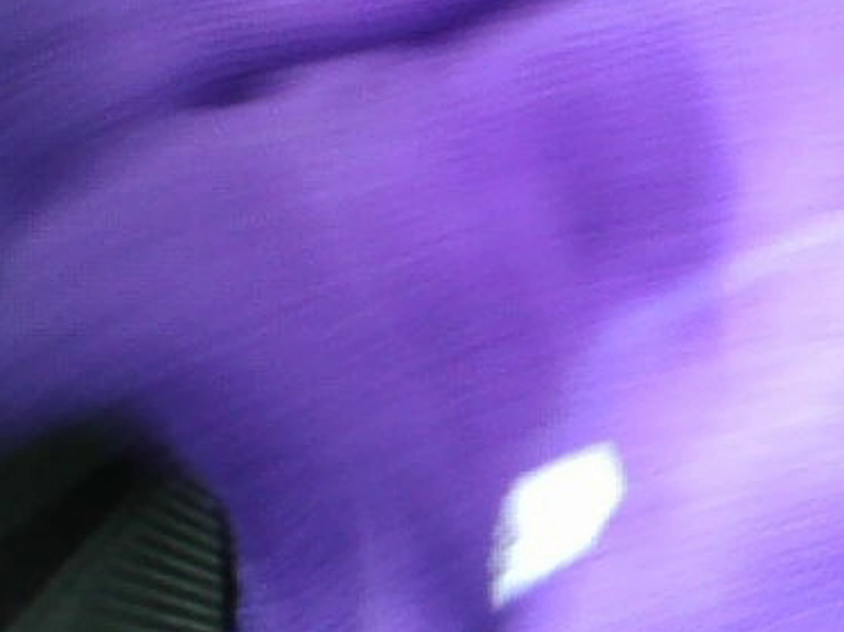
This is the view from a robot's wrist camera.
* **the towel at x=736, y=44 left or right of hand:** right
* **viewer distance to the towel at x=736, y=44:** 13.7 cm
